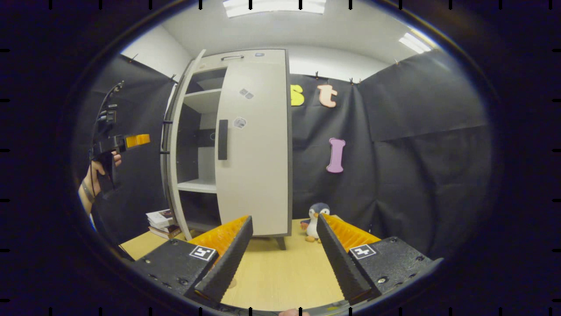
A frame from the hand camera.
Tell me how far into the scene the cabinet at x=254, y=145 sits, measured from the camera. 46.8 cm.
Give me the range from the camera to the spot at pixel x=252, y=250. 53.0 cm from the camera.
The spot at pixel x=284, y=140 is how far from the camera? Looks like 49.2 cm.
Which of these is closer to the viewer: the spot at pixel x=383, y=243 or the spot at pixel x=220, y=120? That would be the spot at pixel x=383, y=243.
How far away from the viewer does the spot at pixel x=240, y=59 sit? 47.3 cm from the camera.
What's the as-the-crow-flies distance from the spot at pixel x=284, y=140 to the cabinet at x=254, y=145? About 10.6 cm apart.
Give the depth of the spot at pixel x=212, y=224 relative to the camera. About 56.8 cm.
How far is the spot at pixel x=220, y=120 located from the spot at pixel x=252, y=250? They're about 64.7 cm apart.
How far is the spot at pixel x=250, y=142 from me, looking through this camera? Around 46.5 cm.
